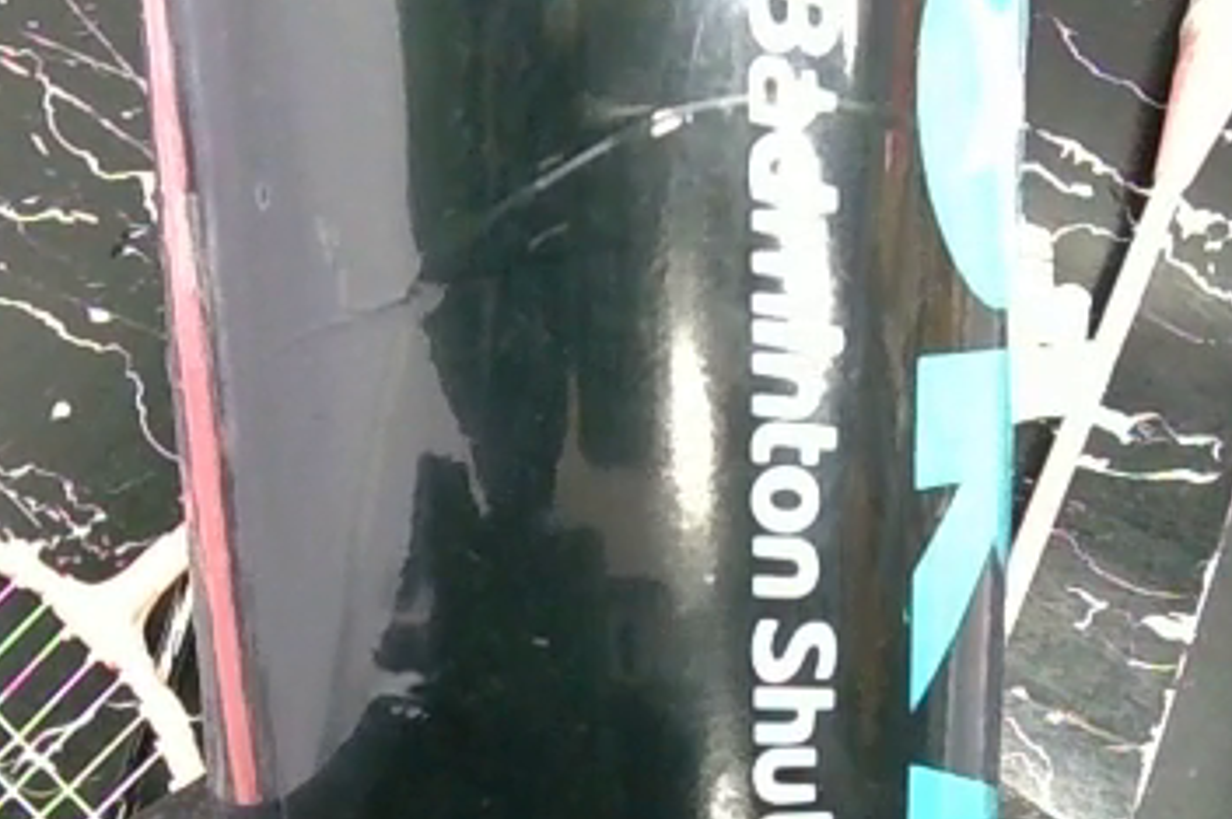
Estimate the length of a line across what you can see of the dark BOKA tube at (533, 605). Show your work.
Actual size ≈ 5.7 cm
Edges: (204, 605), (999, 605)
Size in pixels = 999 - 204 = 795 px
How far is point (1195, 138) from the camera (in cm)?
35.8
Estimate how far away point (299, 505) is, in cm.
8.8
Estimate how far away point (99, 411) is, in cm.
34.5
